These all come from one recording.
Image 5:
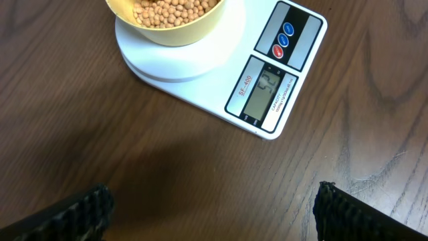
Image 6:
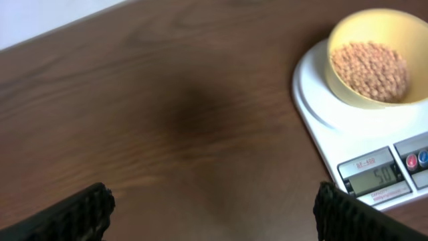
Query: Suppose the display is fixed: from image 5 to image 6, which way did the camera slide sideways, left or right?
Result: left
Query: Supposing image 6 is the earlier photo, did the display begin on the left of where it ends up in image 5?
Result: no
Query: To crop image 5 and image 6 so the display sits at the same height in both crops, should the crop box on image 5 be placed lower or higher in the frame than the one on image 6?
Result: higher
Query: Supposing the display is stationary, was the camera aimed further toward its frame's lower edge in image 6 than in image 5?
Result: no
